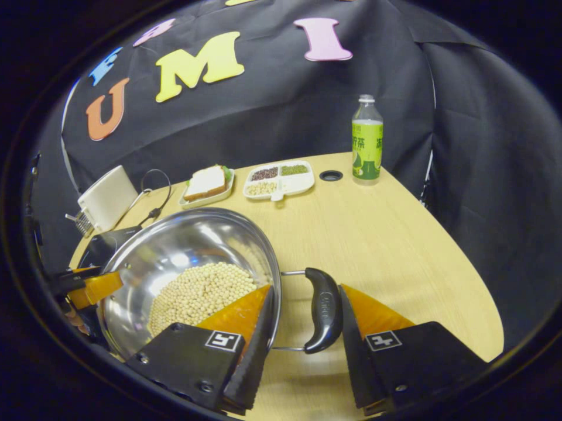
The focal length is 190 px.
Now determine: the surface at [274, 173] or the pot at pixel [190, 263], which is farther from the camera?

The surface at [274, 173].

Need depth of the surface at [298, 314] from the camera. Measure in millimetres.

~183 millimetres.

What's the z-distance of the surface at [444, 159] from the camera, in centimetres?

~52.1 centimetres.

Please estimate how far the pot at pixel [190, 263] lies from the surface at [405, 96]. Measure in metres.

~0.867 metres.

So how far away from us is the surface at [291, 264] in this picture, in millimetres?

~247 millimetres.

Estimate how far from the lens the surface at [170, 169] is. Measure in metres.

~0.663 metres.

